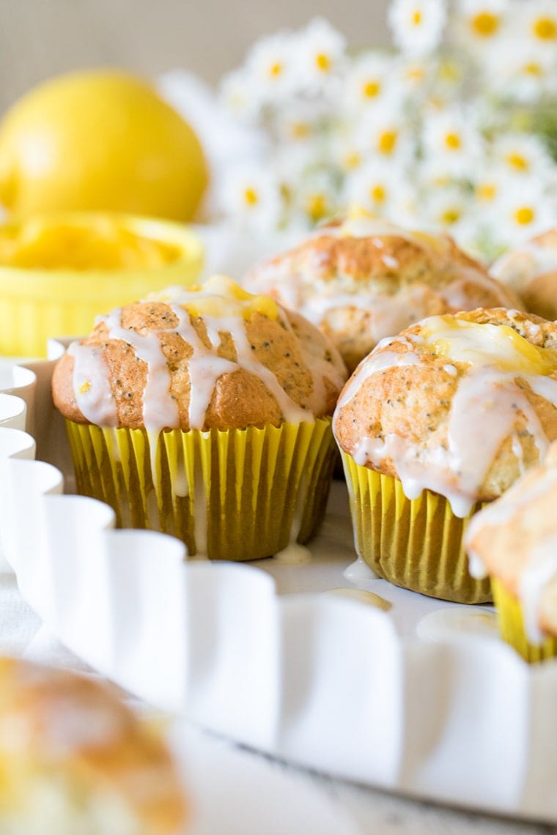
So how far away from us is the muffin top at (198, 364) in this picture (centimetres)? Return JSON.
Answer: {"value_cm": 38.6}
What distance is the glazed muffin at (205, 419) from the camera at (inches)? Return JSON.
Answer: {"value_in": 15.1}
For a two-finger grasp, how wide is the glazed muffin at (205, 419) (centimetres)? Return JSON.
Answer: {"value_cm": 7.2}
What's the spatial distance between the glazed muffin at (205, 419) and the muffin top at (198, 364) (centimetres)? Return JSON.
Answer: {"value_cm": 1.4}
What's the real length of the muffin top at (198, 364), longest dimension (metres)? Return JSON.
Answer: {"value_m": 0.070}
